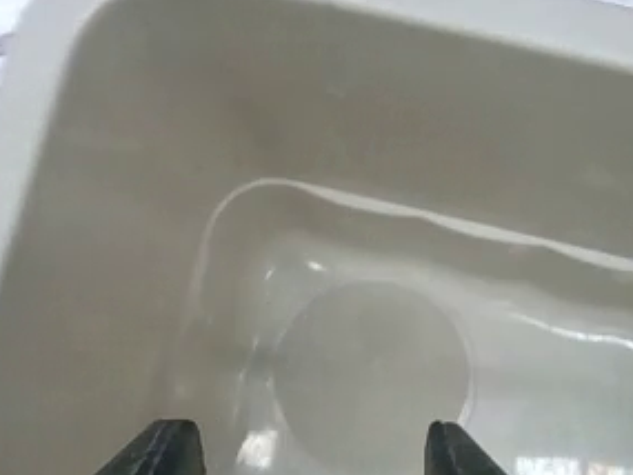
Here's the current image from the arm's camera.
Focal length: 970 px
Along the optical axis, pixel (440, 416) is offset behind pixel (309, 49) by 10.6 cm.
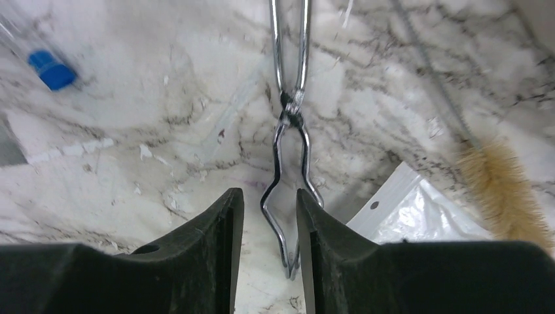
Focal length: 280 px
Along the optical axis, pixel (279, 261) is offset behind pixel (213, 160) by 2.9 cm.
